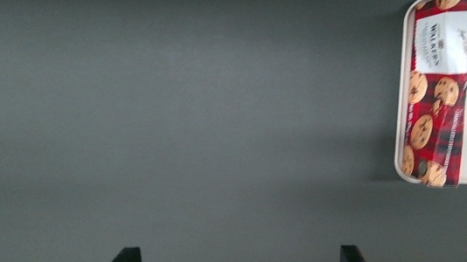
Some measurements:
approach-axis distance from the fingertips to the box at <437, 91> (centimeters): 28.9
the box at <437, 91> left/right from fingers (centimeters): 24.1 right
